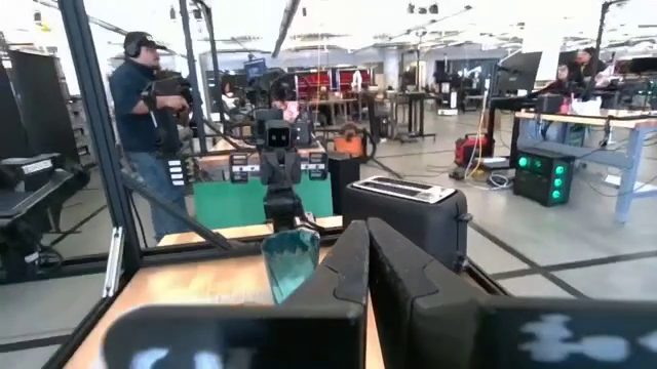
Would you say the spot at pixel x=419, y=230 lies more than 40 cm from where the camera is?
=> yes
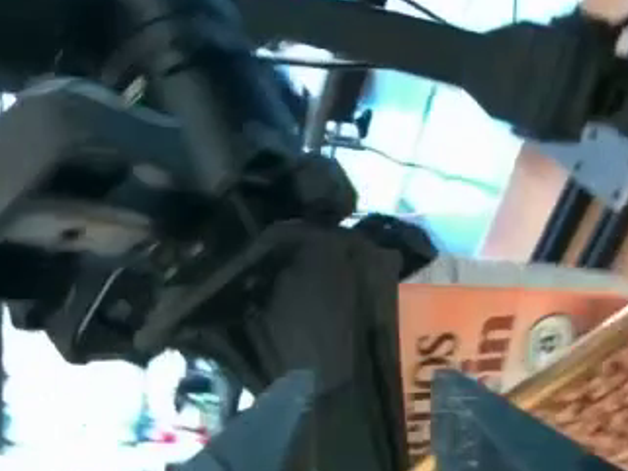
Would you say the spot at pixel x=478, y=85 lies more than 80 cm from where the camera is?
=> no
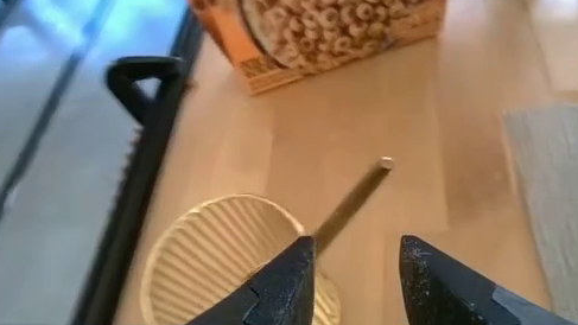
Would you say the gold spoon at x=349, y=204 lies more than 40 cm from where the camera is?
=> no
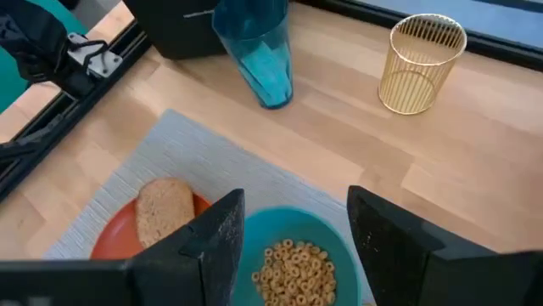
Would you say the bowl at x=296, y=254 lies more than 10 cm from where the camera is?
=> yes
